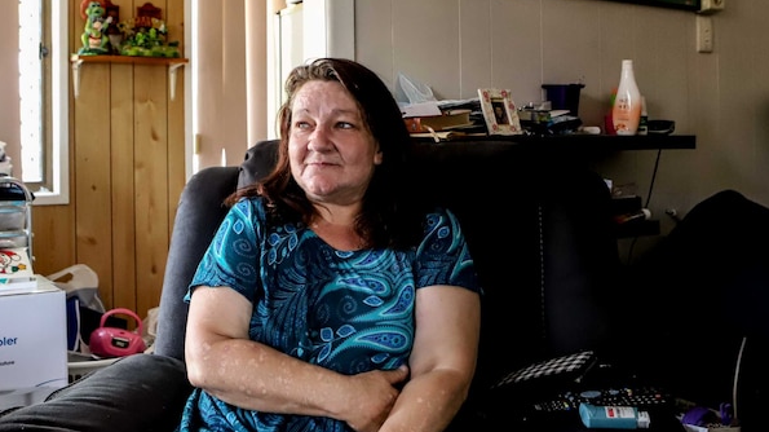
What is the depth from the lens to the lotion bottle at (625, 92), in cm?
228.3
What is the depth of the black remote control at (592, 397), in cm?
121.9
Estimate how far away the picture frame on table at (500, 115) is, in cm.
201.6
